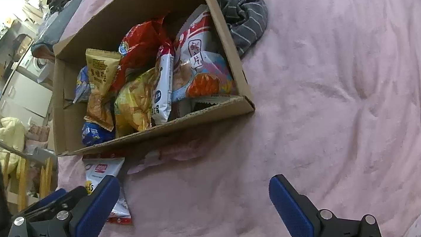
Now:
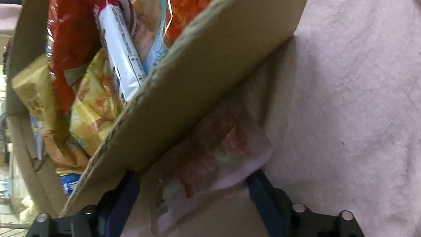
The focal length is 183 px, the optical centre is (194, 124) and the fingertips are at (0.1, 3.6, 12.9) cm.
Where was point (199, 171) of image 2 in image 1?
[171, 150]
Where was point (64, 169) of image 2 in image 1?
[92, 119]
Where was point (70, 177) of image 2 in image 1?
[93, 125]
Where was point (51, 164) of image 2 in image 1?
[78, 109]
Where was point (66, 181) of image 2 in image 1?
[89, 126]
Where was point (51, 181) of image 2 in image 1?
[73, 120]
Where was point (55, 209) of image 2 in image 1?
[66, 141]
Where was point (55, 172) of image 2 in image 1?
[82, 117]
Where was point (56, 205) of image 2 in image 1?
[69, 138]
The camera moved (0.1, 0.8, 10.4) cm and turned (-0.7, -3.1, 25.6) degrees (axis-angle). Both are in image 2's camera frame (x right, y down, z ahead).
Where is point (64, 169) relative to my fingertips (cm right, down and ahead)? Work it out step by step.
In image 1: (92, 119)
Lens distortion: too large to triangulate
Depth ~ 13.9 cm
Right of the camera ~ -12.4 cm
Down from the camera ~ 4.3 cm
Offset = (right, down, depth) - fingertips = (-12.4, 4.3, 13.9) - (0.1, 3.6, 12.9) = (-12.5, 0.7, 1.0) cm
Between the fingers? no
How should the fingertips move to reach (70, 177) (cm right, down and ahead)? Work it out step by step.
In image 1: (93, 125)
Lens distortion: too large to triangulate
Depth ~ 14.1 cm
Right of the camera ~ -11.8 cm
Down from the camera ~ 5.1 cm
Offset = (right, down, depth) - fingertips = (-11.8, 5.1, 14.1) - (0.1, 3.6, 12.9) = (-11.9, 1.5, 1.2) cm
Between the fingers? no
